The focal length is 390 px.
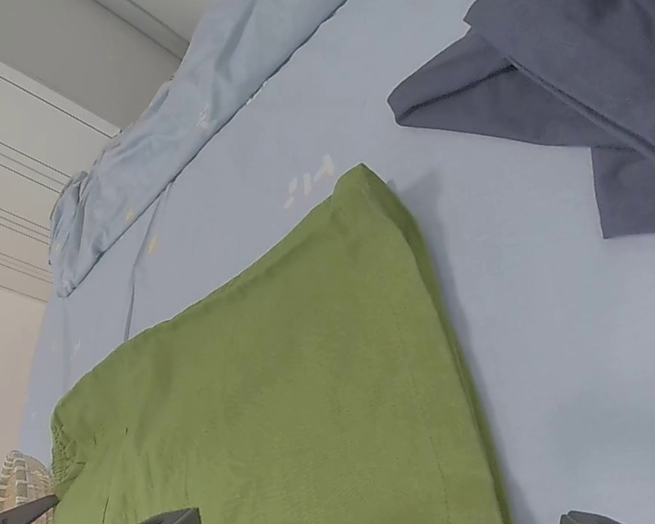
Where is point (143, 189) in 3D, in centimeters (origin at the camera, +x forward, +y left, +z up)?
(63.0, 30.2, 12.5)

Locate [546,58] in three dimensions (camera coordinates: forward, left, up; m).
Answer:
(0.154, -0.094, 0.095)

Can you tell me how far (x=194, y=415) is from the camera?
0.246m

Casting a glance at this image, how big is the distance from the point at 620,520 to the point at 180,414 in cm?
26.2

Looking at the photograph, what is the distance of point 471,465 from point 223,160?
1.375ft

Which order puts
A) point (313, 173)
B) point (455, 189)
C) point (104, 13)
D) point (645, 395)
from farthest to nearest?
1. point (104, 13)
2. point (313, 173)
3. point (455, 189)
4. point (645, 395)

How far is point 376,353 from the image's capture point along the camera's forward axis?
0.602ft

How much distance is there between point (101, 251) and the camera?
734 mm

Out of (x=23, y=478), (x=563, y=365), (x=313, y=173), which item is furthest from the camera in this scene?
(x=23, y=478)

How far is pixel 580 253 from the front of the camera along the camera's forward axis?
0.143 metres

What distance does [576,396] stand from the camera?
121mm

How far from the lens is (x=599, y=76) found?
0.442ft

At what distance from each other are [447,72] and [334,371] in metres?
0.180

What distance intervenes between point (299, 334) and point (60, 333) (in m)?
0.865

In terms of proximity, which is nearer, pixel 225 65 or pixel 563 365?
pixel 563 365

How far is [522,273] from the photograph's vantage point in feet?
0.517

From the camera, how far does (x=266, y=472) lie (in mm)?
197

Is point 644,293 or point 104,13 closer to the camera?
point 644,293

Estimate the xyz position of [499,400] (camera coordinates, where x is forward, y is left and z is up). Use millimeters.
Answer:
(140, -68, -54)

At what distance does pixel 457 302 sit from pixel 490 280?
18 millimetres

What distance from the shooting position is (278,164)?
1.155 feet

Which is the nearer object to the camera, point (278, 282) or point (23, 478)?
point (278, 282)

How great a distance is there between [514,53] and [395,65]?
0.148m
